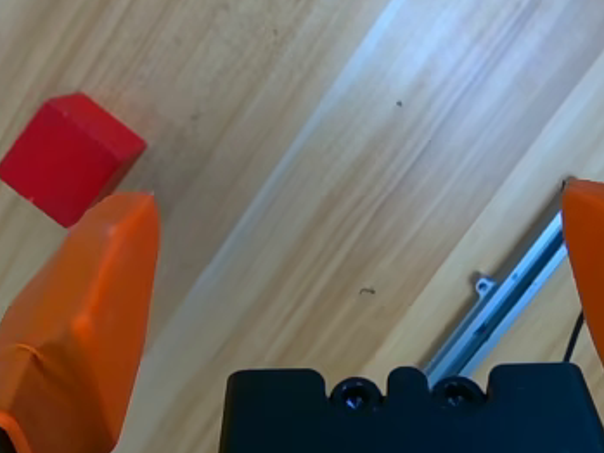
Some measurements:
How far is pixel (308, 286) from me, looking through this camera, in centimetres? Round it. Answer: 33
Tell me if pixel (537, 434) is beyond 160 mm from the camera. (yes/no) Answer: No.
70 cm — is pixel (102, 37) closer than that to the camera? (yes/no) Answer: Yes.
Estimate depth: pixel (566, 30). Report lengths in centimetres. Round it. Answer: 30
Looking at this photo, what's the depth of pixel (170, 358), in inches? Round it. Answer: 14
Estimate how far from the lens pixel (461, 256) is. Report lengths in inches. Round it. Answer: 13
